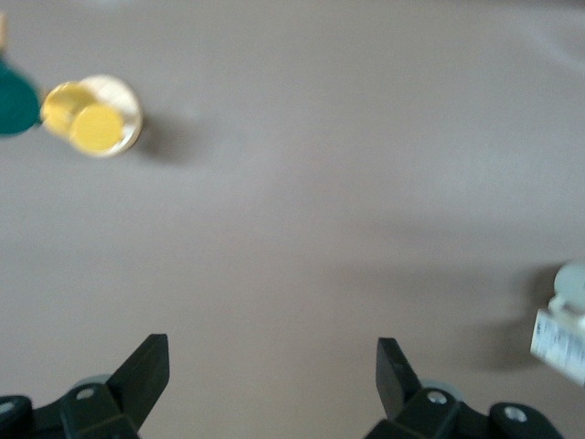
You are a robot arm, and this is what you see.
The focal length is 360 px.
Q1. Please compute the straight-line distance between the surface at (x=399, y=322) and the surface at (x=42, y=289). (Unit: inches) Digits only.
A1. 24.9

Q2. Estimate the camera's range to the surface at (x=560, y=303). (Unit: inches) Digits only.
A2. 23.3

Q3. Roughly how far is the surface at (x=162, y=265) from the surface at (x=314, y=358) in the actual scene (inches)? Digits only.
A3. 12.3

